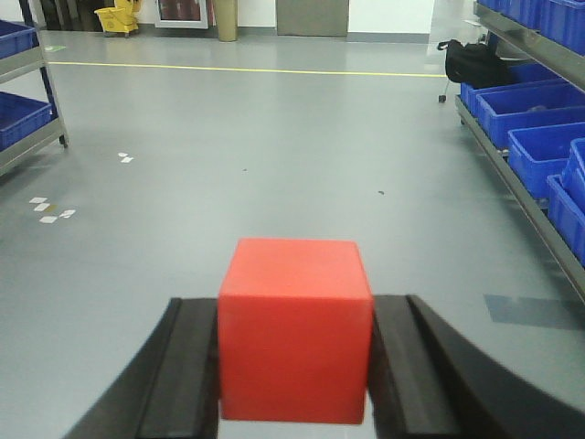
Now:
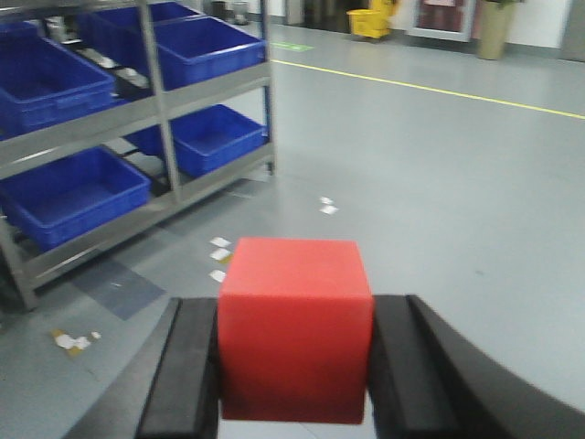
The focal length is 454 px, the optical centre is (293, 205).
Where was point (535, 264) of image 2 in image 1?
[394, 204]
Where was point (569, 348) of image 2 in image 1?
[424, 257]
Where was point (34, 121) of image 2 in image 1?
out of view
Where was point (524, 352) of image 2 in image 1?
[393, 266]
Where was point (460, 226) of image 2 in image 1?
[335, 184]
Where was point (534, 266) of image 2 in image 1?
[394, 205]
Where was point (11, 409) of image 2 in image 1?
out of view
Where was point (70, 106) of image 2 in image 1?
out of view
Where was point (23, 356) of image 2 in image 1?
out of view
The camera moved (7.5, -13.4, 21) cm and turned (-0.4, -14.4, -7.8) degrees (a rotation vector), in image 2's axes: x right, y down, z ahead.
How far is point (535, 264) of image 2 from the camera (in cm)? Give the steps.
Match in image 1: (394, 204)
Lens distortion: small
With the camera's turn undone = (394, 204) rotated by (0.4, 14.4, 7.8) degrees = (523, 224)
Parallax in y = 224 - 264 = -40 px
Pixels from centre = 224 - 205 = 19 px
Depth = (focal length * move down - pixels from centre * move ahead) / parallax = (454 * (-13.4) - 19 * 21) / (-40) = (-6083.6 - 399) / (-40) = -6482.6 / (-40) = 162.1 cm
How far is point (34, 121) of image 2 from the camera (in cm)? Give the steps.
Match in image 1: out of view, so can't triangulate
Depth by eye ~ 131.5 cm
